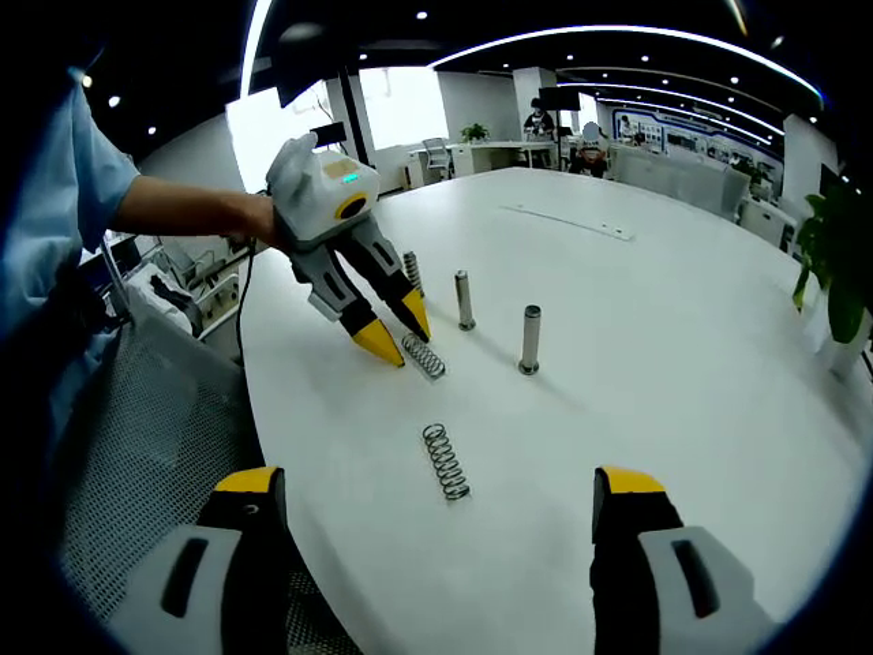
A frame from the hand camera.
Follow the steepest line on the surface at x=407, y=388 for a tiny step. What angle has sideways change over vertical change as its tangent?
90 degrees
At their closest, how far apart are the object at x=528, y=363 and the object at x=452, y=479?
7.8 cm
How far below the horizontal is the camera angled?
38 degrees
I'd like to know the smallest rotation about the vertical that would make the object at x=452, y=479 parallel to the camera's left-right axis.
72 degrees
